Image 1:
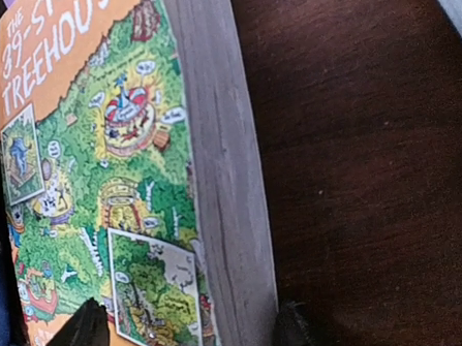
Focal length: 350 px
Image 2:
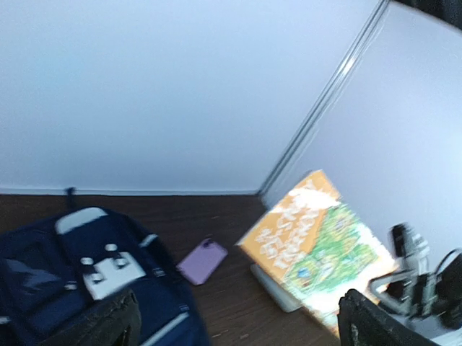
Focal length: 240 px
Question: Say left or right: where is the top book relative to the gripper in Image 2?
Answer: Right.

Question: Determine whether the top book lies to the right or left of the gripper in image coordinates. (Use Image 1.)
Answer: Left.

